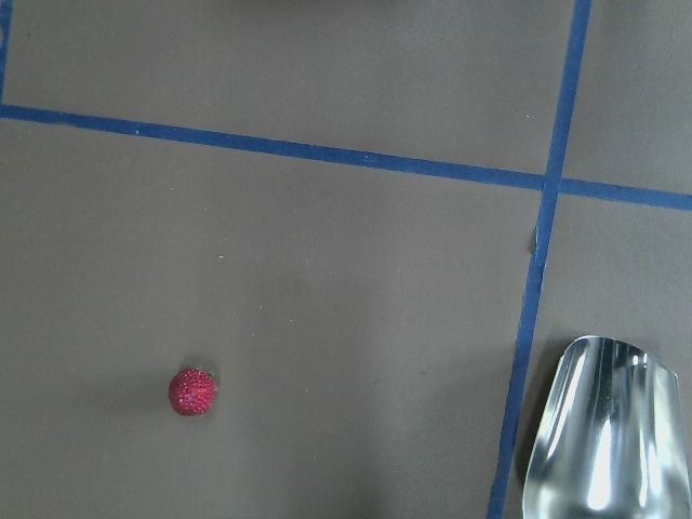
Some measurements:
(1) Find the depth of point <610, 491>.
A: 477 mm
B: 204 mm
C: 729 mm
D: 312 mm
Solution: D
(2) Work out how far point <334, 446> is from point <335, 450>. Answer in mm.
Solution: 3 mm
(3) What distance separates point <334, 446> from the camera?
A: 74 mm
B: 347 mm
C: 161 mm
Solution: B
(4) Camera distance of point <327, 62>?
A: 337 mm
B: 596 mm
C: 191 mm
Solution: A
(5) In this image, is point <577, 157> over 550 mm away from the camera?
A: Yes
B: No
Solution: B
